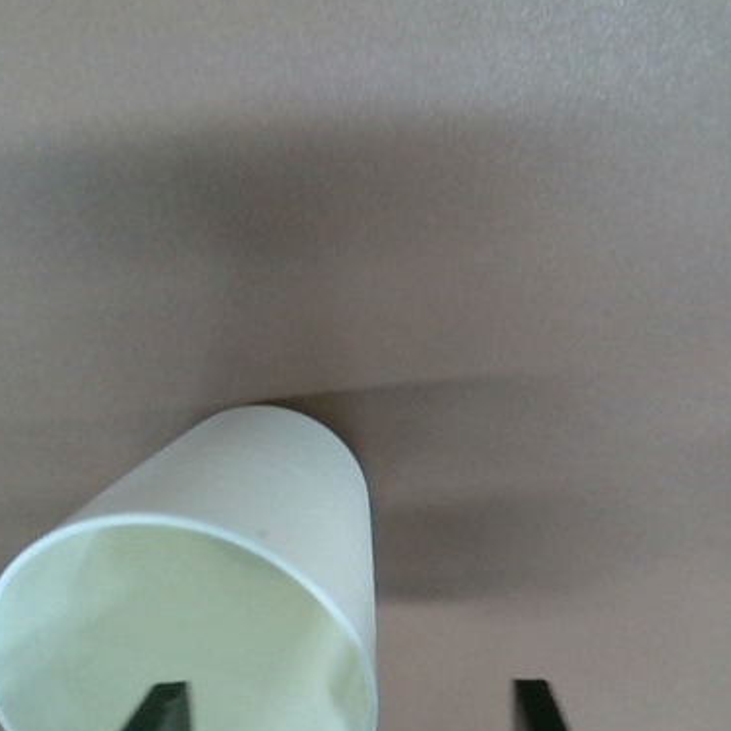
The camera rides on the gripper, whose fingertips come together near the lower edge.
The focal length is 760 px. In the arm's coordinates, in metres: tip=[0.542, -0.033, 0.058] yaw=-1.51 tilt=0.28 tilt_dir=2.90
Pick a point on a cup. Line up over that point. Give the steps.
Cup: at (220, 571)
Going straight down, the gripper lands at: (350, 708)
Gap right in the picture ≈ -0.042 m
Gap up in the picture ≈ 0.005 m
Picture right, in the arm's axes = (cos(yaw), sin(yaw)) = (cos(-1.51), sin(-1.51)) = (0.061, -0.998)
Picture up, in the arm's axes = (-sin(yaw), cos(yaw)) = (0.998, 0.061)
Move = gap right * picture right + gap up * picture up = -0.042 * (0.061, -0.998) + 0.005 * (0.998, 0.061) = (0.002, 0.042) m
Goal = tip + move = (0.542, -0.033) + (0.002, 0.042) = (0.544, 0.009) m
Distance to move = sqrt(0.002^2 + 0.042^2) = 0.042 m
Already lined up (within 0.02 m)? 0.042 >= 0.02, so no
